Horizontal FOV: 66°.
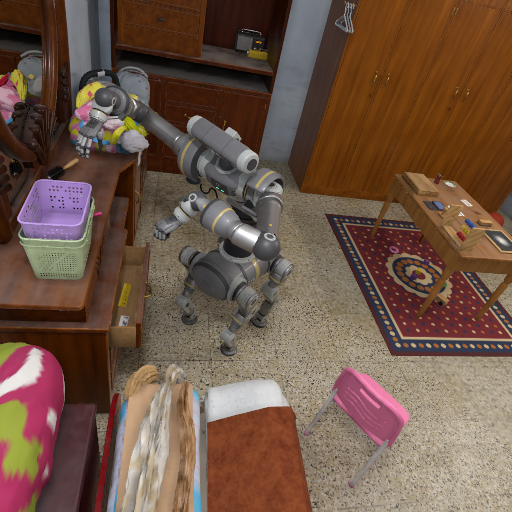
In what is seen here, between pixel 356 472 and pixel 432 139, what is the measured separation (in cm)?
306.9

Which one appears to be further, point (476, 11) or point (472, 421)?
point (476, 11)

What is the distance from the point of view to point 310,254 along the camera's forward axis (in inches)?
124.90

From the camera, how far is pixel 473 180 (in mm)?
4122

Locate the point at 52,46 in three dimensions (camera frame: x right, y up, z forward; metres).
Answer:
(-0.997, 1.027, 1.940)

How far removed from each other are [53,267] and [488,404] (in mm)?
2466

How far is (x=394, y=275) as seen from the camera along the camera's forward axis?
3.174 metres

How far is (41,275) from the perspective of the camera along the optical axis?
142.5cm

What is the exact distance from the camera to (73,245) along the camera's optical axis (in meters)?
1.326

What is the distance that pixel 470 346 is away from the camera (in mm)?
2715

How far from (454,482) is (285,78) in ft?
11.370

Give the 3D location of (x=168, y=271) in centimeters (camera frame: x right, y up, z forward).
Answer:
(-59.6, -10.6, 269.8)

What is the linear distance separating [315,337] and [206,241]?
1.117 metres

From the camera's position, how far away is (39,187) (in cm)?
144.5

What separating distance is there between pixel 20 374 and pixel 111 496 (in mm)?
443

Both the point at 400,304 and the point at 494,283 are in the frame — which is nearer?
the point at 400,304

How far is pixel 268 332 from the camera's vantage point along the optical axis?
2.456 meters

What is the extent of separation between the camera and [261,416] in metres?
1.344

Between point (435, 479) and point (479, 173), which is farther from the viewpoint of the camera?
point (479, 173)

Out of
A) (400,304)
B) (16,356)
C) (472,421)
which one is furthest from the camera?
(400,304)

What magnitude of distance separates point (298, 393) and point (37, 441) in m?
1.397

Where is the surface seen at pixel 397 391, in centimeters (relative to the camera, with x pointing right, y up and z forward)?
(82.4, -78.9, 230.6)

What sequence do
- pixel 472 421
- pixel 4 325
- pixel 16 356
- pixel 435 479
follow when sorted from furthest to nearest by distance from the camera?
1. pixel 472 421
2. pixel 435 479
3. pixel 4 325
4. pixel 16 356
